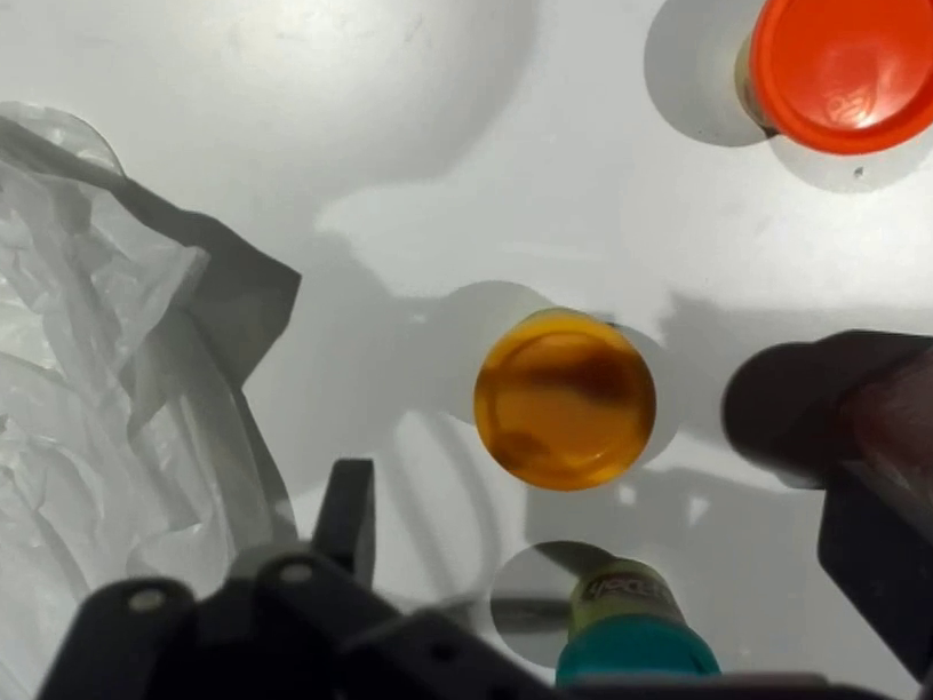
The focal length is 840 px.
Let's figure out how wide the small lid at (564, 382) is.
Approx. 0.052 metres
